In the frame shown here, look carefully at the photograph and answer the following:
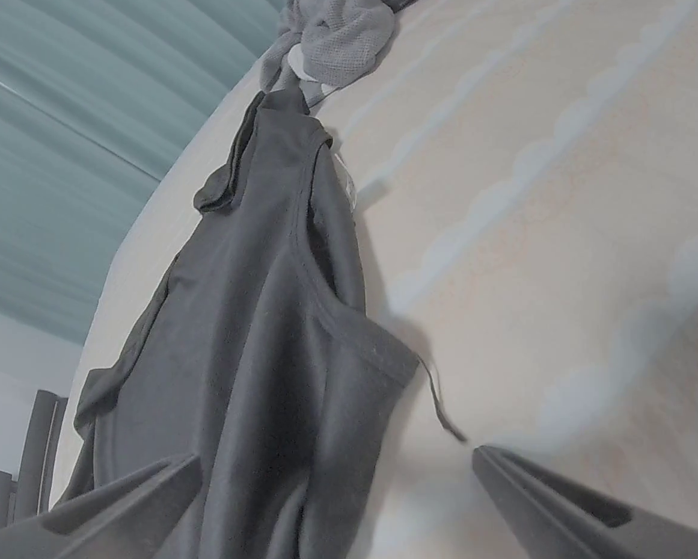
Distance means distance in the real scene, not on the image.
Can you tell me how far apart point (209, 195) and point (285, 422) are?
0.856 ft

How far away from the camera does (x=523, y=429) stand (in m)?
0.083

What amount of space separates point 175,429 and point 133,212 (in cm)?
174.4

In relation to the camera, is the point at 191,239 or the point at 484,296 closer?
the point at 484,296

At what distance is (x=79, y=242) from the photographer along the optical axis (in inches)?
57.64

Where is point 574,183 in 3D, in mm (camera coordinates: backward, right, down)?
(-106, 89, -39)

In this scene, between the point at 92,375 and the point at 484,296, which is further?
the point at 92,375

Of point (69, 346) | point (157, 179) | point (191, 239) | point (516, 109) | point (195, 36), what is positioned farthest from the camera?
point (69, 346)

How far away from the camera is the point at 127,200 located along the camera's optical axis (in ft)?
4.684

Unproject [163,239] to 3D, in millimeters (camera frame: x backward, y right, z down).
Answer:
(-521, -344, -79)

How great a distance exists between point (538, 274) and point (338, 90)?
280 millimetres

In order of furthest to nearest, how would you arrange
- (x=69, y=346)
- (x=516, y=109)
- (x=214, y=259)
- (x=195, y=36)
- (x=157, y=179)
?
(x=69, y=346) → (x=157, y=179) → (x=195, y=36) → (x=214, y=259) → (x=516, y=109)

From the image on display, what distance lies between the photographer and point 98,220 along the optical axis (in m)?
1.432

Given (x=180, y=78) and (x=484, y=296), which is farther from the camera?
(x=180, y=78)

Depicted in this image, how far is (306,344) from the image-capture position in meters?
0.145

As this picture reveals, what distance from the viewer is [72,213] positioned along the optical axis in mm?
1345

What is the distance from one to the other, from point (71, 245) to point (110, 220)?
1.124ft

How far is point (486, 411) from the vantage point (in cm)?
9.3

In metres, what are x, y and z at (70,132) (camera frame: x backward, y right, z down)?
(-1.089, -1.328, -0.744)

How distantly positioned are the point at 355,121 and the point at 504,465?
0.242 metres

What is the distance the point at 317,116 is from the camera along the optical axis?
11.42 inches

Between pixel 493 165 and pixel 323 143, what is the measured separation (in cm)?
13.1

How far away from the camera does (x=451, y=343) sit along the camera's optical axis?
0.369ft
